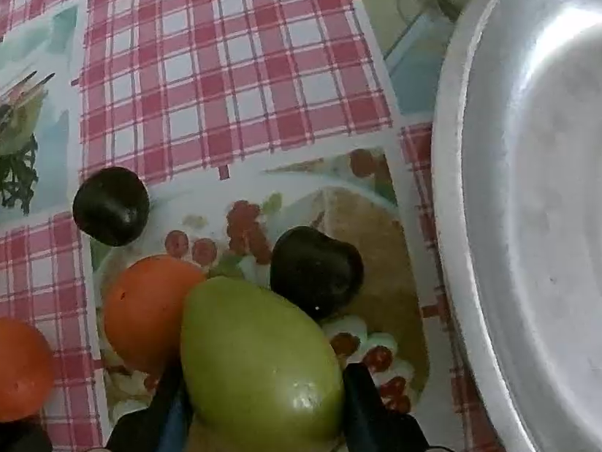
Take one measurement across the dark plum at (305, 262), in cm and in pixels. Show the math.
Physical span ≈ 2.7 cm
Opposite edges: (277, 242), (354, 298)
Span in the image = √((354 − 277)² + (298 − 242)²) = 95 px
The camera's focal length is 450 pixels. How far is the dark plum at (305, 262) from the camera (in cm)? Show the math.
Distance = focal length × physical span / span in the image = 450 × 2.7 / 95 = 12.8 cm
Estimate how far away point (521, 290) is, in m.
0.12
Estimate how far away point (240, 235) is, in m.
0.15
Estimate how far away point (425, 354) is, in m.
0.13
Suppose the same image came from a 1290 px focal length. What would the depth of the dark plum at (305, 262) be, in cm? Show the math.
Distance = focal length × physical span / span in the image = 1290 × 2.7 / 95 = 36.7 cm
